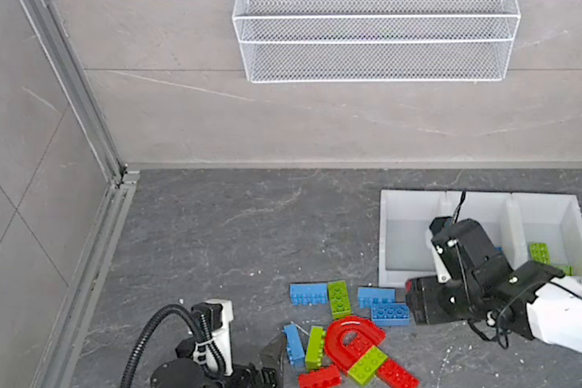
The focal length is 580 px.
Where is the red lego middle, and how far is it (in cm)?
(403, 382), 91.5 cm
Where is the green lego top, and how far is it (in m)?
(338, 291), 1.017 m
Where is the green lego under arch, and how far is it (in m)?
(368, 366), 0.930 m
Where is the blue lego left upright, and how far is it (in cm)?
(297, 353), 93.2 cm
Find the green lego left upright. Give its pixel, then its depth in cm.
(315, 350), 93.8 cm
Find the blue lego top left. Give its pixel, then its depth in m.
(303, 293), 1.006 m
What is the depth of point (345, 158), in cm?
127.1
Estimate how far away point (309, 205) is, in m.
1.17
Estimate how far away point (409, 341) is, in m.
0.98
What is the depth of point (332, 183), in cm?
120.5
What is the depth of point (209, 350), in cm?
69.0
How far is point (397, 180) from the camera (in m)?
1.22
